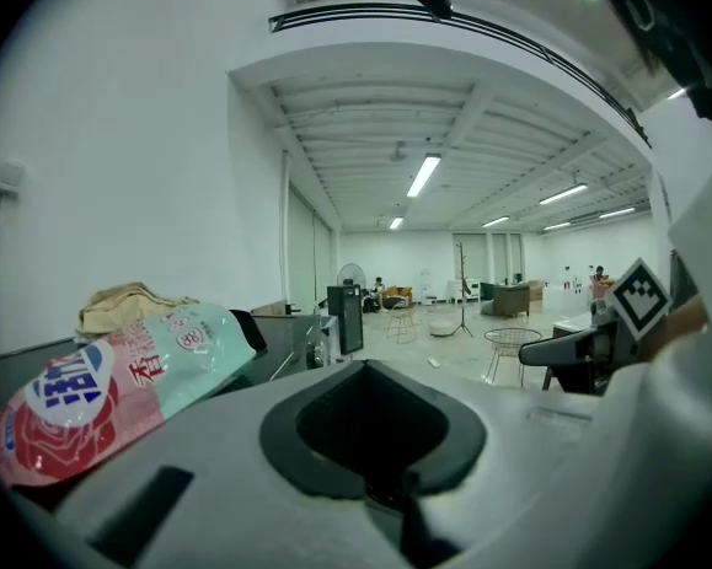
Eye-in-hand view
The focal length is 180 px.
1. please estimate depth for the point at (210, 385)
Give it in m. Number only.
0.12
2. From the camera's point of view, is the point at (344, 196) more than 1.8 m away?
Yes.
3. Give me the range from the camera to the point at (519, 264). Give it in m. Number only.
4.56
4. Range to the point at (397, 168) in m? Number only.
2.61
